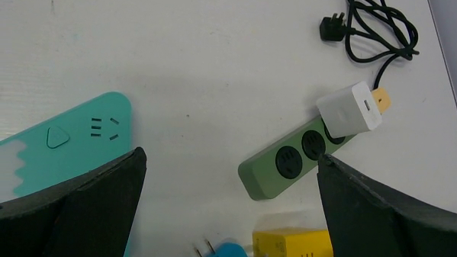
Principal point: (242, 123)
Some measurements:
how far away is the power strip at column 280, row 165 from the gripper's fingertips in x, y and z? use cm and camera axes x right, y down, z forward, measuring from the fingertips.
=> [4.6, 2.8, 17.6]
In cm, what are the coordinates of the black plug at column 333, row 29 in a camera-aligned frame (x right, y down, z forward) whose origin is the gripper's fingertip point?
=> [14.0, -15.7, 29.3]
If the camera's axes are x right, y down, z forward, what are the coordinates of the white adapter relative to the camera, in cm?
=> [12.0, -1.5, 33.6]
